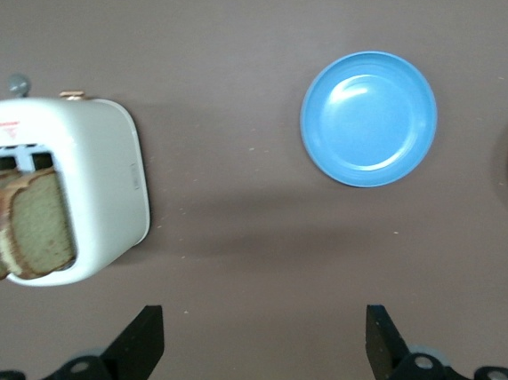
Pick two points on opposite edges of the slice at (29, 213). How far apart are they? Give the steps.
True span: about 10.6 cm
Opposite edges: (22, 175), (41, 275)
Apparent span = sqrt((41 - 22)^2 + (275 - 175)^2) = 102 px
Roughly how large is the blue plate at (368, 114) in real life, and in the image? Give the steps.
True span: about 20.0 cm
Opposite edges: (368, 51), (368, 186)
Apparent span = 186 - 51 = 135 px
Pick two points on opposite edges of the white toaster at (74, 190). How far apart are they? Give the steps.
True span: about 21.3 cm
Opposite edges: (68, 100), (81, 279)
Apparent span = sqrt((81 - 68)^2 + (279 - 100)^2) = 179 px
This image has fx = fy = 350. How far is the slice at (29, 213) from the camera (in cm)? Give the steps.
Depth = focal length * true span / apparent span = 350 * 10.6 / 102 = 36.4 cm
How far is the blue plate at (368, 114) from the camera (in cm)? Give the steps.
Depth = focal length * true span / apparent span = 350 * 20.0 / 135 = 51.9 cm
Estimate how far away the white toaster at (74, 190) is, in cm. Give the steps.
Depth = focal length * true span / apparent span = 350 * 21.3 / 179 = 41.6 cm
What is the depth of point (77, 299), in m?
0.588
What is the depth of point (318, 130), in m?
0.525
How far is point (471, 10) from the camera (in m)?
0.503
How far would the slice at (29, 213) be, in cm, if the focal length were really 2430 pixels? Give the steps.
Depth = focal length * true span / apparent span = 2430 * 10.6 / 102 = 252.5 cm
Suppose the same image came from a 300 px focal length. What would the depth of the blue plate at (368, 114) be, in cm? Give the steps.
Depth = focal length * true span / apparent span = 300 * 20.0 / 135 = 44.4 cm
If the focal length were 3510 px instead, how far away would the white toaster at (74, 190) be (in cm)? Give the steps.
Depth = focal length * true span / apparent span = 3510 * 21.3 / 179 = 417.7 cm
